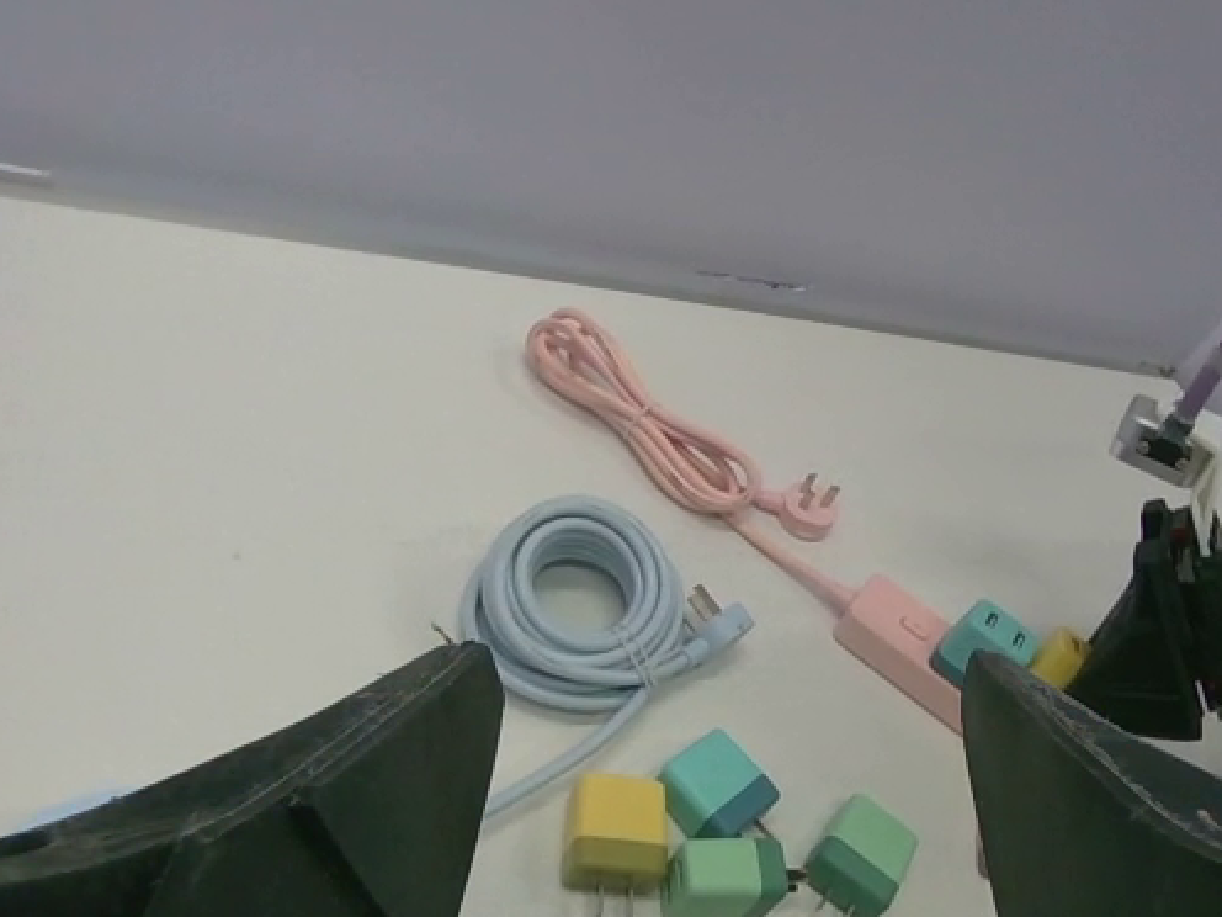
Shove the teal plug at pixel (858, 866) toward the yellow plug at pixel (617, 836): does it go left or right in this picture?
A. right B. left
B
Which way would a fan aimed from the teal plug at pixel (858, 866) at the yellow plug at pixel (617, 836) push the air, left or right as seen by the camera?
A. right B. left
B
